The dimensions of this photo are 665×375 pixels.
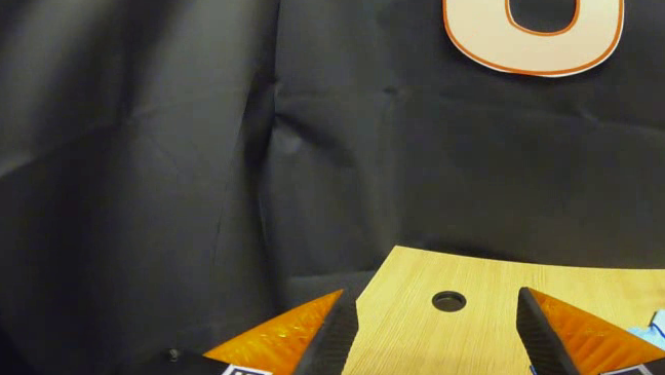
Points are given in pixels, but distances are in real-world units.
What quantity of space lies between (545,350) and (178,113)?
498 mm

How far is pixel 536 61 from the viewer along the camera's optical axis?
376 mm

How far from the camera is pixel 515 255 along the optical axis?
52.9cm

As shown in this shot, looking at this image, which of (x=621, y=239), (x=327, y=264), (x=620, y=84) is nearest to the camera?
(x=620, y=84)

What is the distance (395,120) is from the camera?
1.807ft

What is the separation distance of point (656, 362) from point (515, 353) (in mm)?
396

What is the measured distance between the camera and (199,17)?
16.08 inches

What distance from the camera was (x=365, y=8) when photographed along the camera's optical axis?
1.585ft

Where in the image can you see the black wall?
[193, 127]

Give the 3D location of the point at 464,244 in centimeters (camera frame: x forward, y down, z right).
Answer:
(57.6, 12.6, 24.3)

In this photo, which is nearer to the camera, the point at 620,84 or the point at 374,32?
the point at 620,84

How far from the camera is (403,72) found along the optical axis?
0.51 meters

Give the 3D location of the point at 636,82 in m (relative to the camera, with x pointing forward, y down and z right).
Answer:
(0.294, -0.173, 0.421)

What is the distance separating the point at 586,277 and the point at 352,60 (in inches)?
24.22

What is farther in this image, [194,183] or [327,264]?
[327,264]

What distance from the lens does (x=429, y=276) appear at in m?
0.55

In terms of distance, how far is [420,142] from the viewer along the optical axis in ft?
1.77

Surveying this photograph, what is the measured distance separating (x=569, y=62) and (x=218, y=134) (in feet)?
1.73
